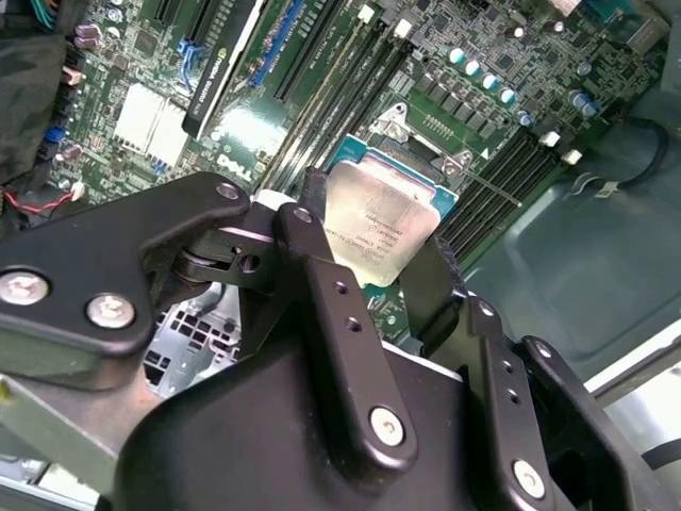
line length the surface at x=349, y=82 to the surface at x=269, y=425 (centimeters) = 24.1
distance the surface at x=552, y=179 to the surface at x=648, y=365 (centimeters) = 15.1
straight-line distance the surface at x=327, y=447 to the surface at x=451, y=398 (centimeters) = 3.5
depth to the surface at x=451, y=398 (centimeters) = 8.9
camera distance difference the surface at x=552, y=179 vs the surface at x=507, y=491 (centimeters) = 22.6
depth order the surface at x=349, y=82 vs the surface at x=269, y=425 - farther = surface at x=349, y=82
